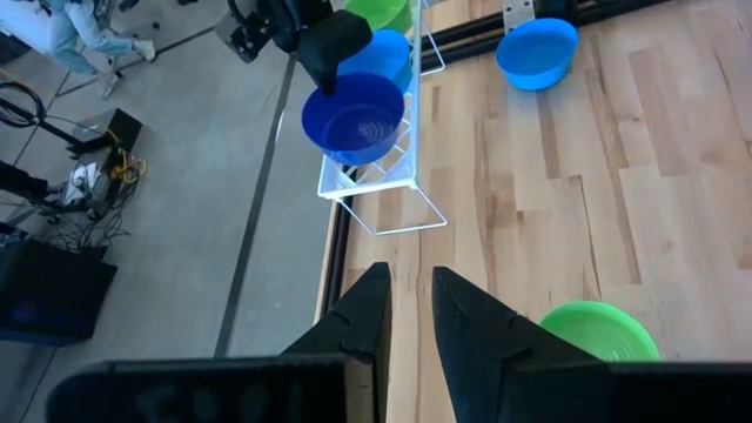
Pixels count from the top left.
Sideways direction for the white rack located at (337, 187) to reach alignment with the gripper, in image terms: right.
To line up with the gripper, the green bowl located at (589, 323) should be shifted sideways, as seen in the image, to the left.
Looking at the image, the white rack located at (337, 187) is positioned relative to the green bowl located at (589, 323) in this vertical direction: up.
